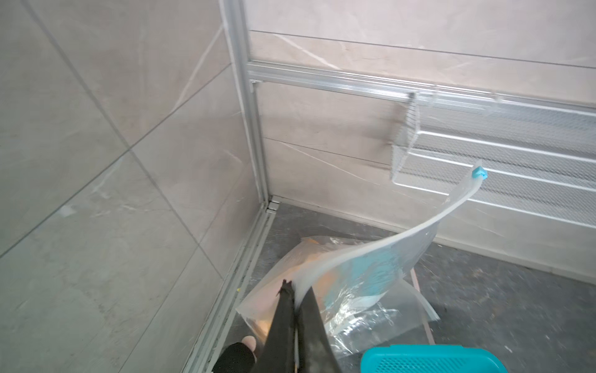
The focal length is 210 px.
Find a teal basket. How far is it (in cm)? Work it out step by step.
Position in the image: (400, 358)
Opposite edges: (362, 359), (497, 359)
Apparent size = 497 - 362 = 135 px
Real size ~ 24.8 cm
Distance = focal length * real size / apparent size = 210 * 24.8 / 135 = 38.6 cm
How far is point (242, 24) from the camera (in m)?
0.401
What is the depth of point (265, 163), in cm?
67.1
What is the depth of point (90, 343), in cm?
27.3
